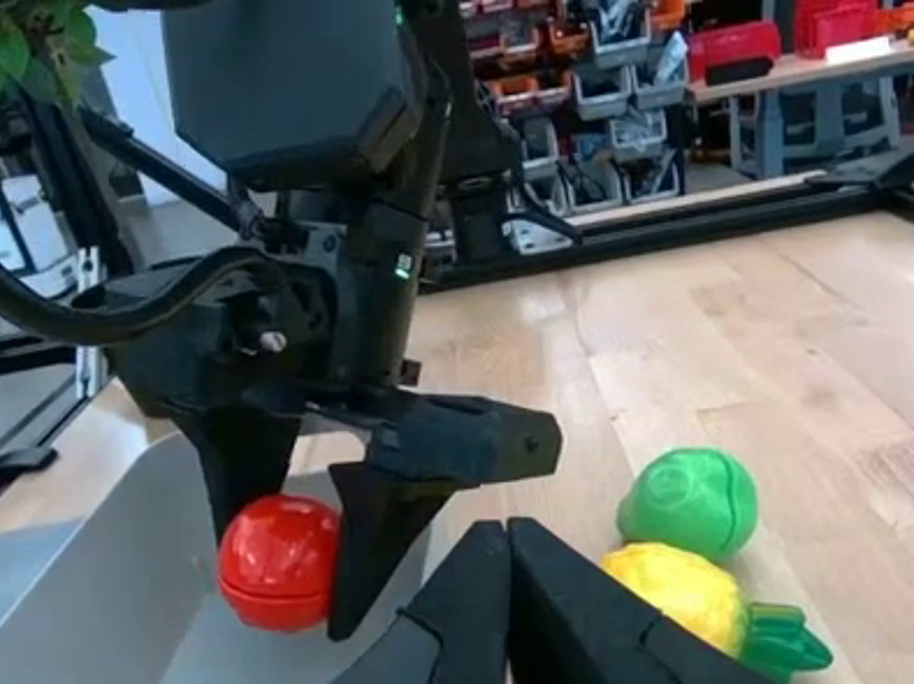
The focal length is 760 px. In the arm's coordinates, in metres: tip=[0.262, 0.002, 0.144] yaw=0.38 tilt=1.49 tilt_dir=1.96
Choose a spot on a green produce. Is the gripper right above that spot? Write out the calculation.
Green produce: at (690, 501)
Going straight down, the gripper lands: below the picture
Error right in the picture ≈ 0.076 m
Error up in the picture ≈ 0.175 m
Picture right, in the arm's axes = (cos(yaw), sin(yaw)) = (cos(0.38), sin(0.38)) = (0.929, 0.371)
Picture up, in the arm's axes = (-sin(yaw), cos(yaw)) = (-0.371, 0.929)
Move = error right × picture right + error up × picture up = 0.076 × (0.929, 0.371) + 0.175 × (-0.371, 0.929) = (0.006, 0.191) m
Goal = tip + move = (0.262, 0.002) + (0.006, 0.191) = (0.268, 0.193) m
Distance to move = √(0.006² + 0.191²) = 0.191 m
Lined up (within 0.02 m)? 0.191 ≥ 0.02, so no
